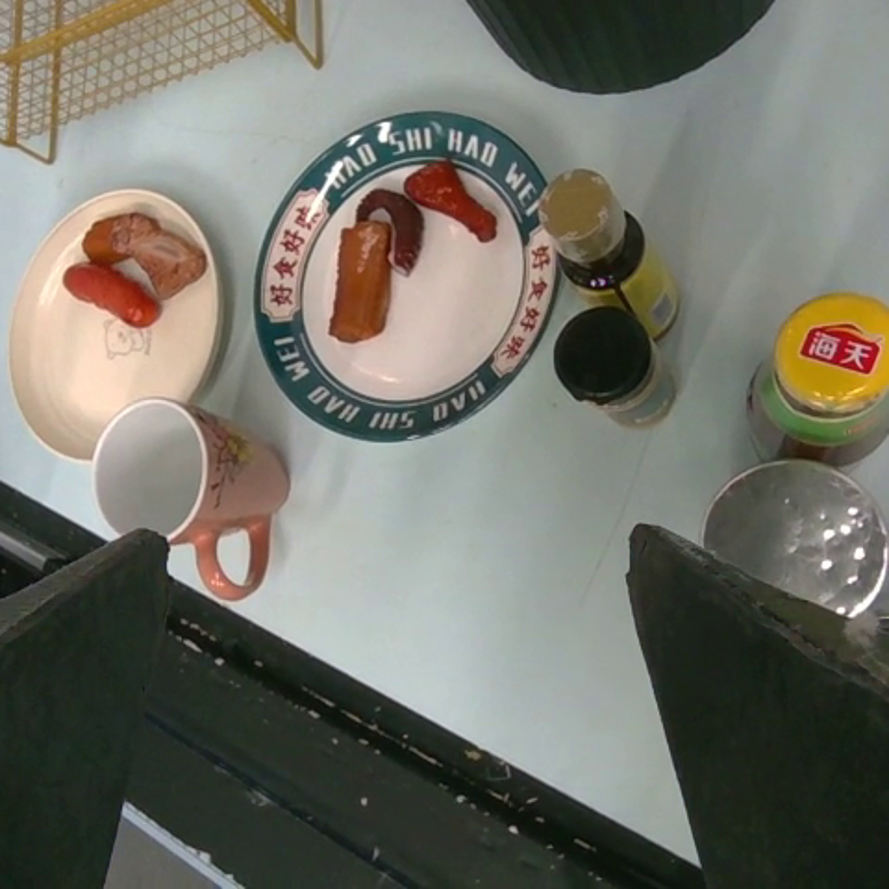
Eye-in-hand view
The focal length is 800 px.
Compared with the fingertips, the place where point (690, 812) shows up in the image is lower.
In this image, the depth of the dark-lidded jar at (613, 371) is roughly 13.0 inches.
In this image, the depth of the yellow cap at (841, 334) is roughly 8.6 inches.
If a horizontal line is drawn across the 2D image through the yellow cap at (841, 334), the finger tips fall below it.
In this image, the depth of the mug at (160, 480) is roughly 18.3 inches.
